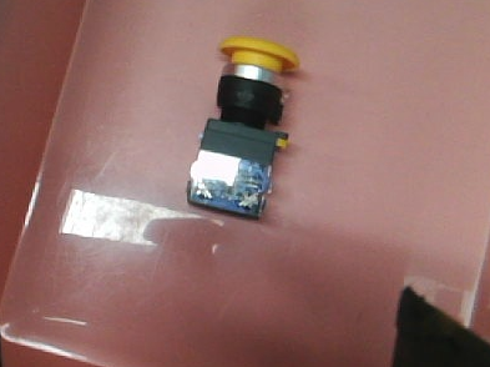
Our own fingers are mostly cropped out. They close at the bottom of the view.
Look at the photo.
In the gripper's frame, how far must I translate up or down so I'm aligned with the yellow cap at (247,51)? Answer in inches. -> Go 1.2 inches up.
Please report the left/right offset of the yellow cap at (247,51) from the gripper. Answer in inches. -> Just about 1.0 inches right.
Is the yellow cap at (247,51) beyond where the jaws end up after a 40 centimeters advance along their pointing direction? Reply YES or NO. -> NO.
